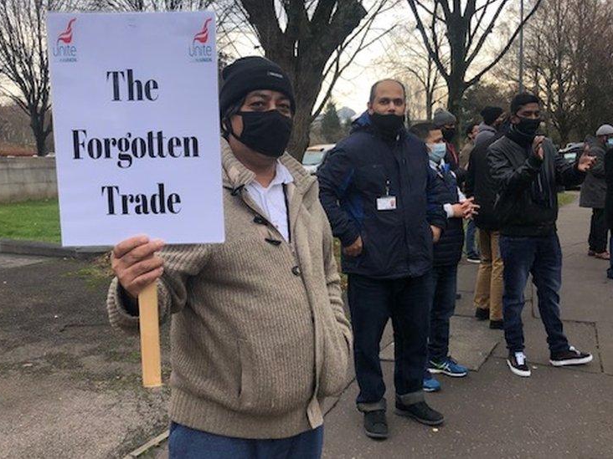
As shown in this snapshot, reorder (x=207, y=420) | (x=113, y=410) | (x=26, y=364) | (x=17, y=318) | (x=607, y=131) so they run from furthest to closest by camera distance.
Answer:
(x=607, y=131) → (x=17, y=318) → (x=26, y=364) → (x=113, y=410) → (x=207, y=420)

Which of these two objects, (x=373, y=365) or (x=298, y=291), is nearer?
(x=298, y=291)

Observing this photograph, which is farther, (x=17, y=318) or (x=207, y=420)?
(x=17, y=318)

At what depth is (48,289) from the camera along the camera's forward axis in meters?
7.30

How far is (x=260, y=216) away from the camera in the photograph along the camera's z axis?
5.87 feet

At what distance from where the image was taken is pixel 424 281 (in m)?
3.64

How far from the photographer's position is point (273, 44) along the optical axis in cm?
813

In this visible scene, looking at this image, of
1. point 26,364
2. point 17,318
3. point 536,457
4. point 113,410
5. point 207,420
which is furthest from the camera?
point 17,318

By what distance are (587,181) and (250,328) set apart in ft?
26.8

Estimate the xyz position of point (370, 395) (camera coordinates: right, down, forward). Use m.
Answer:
(0.39, 1.00, 3.69)

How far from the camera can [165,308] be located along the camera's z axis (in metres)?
1.60

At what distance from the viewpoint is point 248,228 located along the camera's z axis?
1752 mm

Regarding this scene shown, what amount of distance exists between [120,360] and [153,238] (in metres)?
3.60

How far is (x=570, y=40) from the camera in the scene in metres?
39.1

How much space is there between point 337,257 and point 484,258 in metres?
2.67

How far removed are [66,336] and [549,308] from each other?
13.4 feet

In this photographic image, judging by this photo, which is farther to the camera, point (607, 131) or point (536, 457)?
point (607, 131)

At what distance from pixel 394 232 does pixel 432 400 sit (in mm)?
1326

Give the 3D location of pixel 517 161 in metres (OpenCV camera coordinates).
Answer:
(1.50, -0.48, 4.34)

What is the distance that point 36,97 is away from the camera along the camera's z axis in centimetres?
2575

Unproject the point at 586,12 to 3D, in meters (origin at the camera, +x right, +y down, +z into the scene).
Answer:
(17.47, -13.58, 37.98)

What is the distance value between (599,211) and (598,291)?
233 cm

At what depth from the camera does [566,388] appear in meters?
4.24
